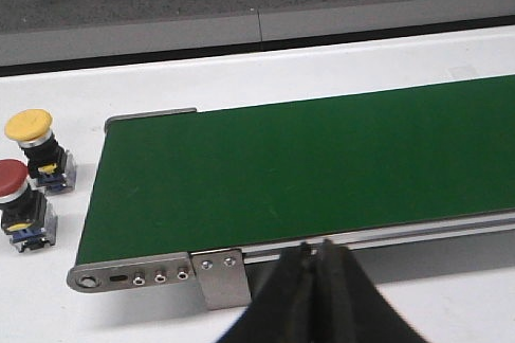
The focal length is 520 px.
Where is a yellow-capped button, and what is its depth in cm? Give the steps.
Location: (31, 124)
Opposite edges: (5, 125), (50, 125)
Apparent size = 50 - 5 = 45 px
Actual size ~ 3.7 cm
Depth = focal length * actual size / apparent size = 520 * 3.7 / 45 = 42.8 cm
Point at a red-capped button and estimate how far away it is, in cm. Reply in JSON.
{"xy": [0, 179], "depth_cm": 39.3}
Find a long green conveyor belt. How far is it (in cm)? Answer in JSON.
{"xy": [244, 177], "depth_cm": 39.4}
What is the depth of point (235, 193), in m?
0.382
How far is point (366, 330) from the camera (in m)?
0.078
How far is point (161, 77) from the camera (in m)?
0.606
